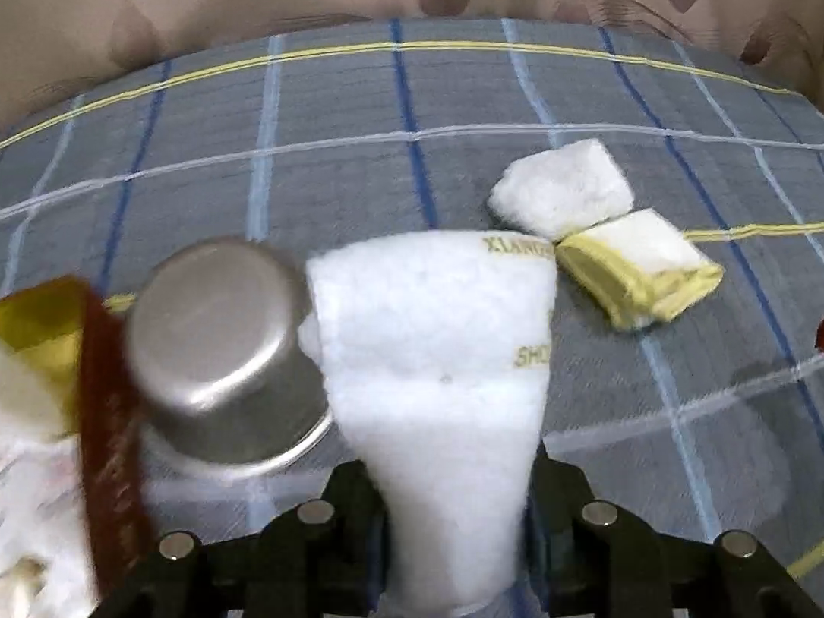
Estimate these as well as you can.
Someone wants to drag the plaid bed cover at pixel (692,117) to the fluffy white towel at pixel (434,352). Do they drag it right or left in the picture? left
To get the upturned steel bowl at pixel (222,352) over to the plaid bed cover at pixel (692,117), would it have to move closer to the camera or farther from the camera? farther
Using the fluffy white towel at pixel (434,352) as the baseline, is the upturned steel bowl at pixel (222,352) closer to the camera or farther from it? farther
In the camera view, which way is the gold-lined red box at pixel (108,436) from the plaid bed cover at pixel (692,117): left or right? left
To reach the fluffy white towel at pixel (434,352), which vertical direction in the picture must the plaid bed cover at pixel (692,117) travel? down
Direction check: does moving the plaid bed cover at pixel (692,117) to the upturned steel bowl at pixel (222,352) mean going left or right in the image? left
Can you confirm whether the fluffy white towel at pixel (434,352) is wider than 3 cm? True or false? True
